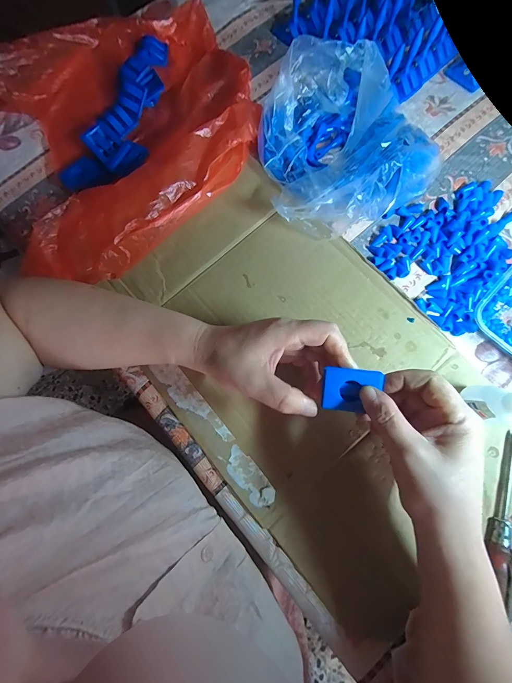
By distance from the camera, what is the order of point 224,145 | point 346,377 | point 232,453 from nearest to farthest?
point 346,377 < point 232,453 < point 224,145

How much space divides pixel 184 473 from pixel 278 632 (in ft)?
0.462

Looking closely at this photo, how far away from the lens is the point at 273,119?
1.104ft

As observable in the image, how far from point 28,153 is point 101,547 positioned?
454 mm

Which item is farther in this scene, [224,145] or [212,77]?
[212,77]

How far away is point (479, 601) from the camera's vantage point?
0.620ft

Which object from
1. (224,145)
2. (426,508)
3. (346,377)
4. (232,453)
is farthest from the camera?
(224,145)

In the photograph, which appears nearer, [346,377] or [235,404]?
[346,377]

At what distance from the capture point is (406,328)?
1.014 ft

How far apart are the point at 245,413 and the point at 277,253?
0.564 ft

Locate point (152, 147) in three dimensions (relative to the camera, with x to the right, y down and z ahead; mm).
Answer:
(-126, -236, 375)

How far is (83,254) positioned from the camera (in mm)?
326

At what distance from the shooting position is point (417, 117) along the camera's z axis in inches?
14.91

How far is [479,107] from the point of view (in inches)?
14.97

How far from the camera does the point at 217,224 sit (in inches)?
13.62

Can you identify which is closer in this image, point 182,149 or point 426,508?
point 426,508

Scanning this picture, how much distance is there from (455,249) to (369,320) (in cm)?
12.1

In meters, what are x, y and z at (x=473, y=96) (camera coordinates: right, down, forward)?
(0.270, -0.304, 0.382)

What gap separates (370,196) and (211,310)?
0.658ft

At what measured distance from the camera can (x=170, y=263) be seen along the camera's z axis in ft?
1.115

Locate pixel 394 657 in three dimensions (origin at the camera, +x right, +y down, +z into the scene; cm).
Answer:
(11.2, 25.6, 24.9)

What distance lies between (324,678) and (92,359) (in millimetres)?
1144

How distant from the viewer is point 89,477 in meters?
0.211
